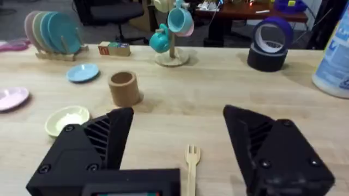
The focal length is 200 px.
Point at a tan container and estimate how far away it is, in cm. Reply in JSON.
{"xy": [123, 88], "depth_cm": 39.3}
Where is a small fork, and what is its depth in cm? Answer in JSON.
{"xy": [191, 164], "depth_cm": 31.3}
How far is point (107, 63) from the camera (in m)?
0.57
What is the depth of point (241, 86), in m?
0.48
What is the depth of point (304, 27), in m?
2.79
